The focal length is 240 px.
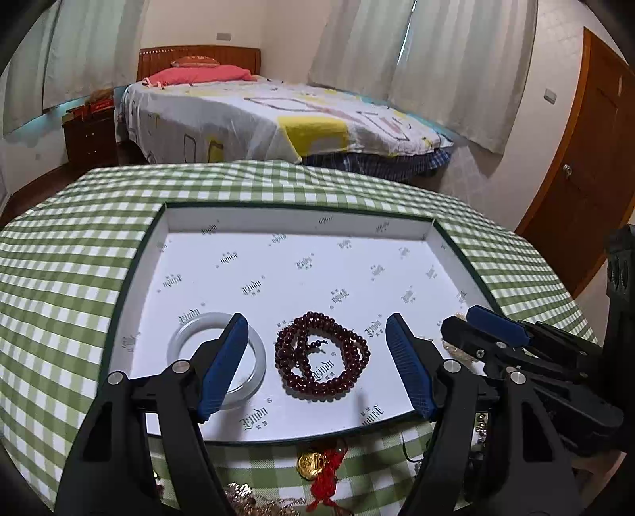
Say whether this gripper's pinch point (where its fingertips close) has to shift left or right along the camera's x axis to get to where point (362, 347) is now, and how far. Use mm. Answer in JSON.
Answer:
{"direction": "right", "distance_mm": 34}

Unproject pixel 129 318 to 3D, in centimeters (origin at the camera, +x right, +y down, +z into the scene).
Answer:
(-13.7, 4.5, 13.5)

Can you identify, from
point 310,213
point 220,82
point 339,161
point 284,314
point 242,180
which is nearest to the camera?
point 284,314

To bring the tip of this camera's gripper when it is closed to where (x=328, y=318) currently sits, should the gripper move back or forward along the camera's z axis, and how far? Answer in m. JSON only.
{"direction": "forward", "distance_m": 0.055}

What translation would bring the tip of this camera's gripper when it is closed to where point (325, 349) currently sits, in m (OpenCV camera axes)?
(0.006, 0.035, 0.044)

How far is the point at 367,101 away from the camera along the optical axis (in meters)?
1.550

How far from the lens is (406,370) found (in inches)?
3.45

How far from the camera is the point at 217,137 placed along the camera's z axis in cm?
54.9

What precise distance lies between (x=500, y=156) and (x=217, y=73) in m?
2.207

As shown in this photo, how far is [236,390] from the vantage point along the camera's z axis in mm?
133

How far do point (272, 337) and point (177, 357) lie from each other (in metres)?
0.072

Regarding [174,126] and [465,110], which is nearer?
[174,126]

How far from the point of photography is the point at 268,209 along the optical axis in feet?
0.812

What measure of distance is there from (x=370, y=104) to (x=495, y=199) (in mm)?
1078

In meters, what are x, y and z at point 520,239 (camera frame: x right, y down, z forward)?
(0.514, -0.041, 0.461)

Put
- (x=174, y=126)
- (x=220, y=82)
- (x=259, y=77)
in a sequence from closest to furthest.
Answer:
1. (x=174, y=126)
2. (x=220, y=82)
3. (x=259, y=77)

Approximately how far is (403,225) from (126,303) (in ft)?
0.998

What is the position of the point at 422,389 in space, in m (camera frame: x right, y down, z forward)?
(0.036, 0.045, 0.069)

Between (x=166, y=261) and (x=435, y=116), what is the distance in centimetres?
171.0

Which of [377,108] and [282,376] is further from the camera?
[377,108]

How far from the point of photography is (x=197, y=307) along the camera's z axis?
17.5 cm

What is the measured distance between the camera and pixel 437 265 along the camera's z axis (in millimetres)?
284

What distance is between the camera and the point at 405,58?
123.6cm

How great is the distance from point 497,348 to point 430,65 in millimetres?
1798

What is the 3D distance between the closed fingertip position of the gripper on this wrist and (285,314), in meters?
0.067

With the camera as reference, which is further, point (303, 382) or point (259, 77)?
point (259, 77)

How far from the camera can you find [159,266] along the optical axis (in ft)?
0.639
